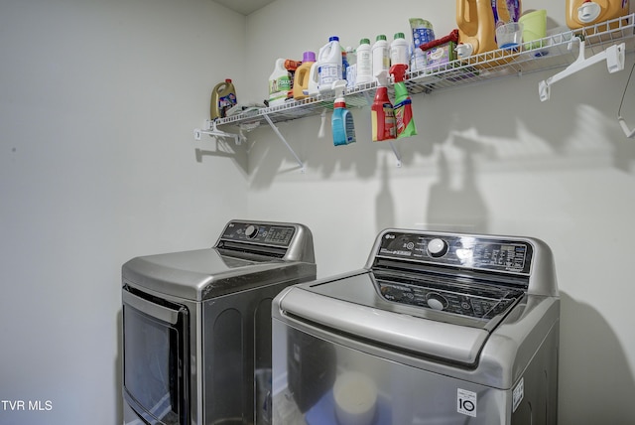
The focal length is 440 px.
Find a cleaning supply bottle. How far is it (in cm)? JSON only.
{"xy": [402, 103], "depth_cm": 169.7}
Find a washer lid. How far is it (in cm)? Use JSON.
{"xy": [384, 320], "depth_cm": 119.8}
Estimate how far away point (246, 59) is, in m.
2.81
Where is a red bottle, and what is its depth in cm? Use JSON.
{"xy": [382, 116], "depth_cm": 171.5}
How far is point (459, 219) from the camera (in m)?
1.88
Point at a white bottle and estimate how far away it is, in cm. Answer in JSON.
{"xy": [329, 65], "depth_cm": 193.6}
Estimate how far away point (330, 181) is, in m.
2.35
